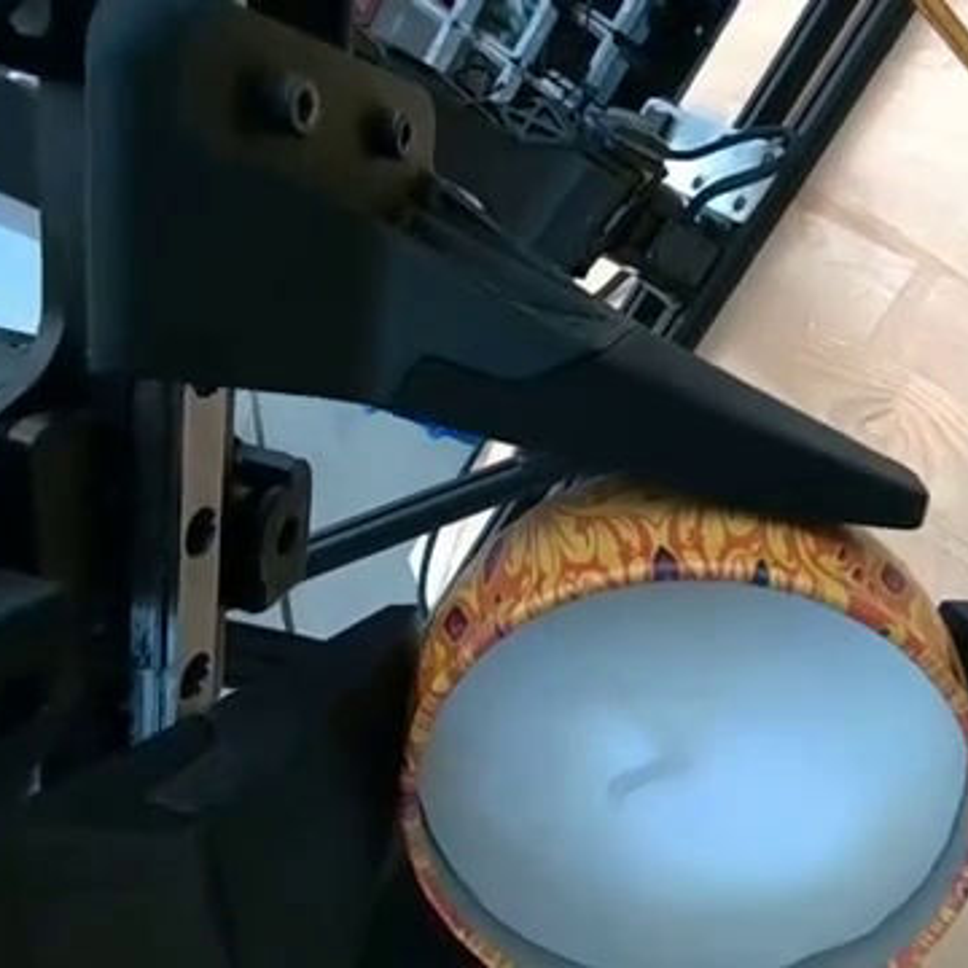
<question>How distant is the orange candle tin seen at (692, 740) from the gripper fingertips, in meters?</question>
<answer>0.020</answer>
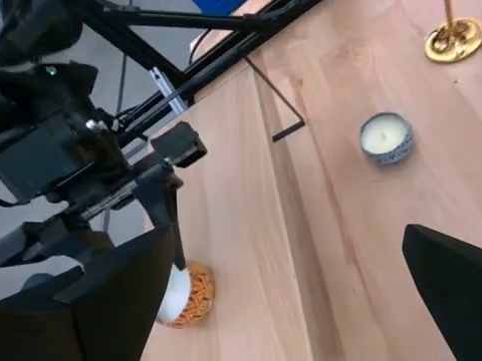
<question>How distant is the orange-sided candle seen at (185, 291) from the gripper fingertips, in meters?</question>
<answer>0.208</answer>
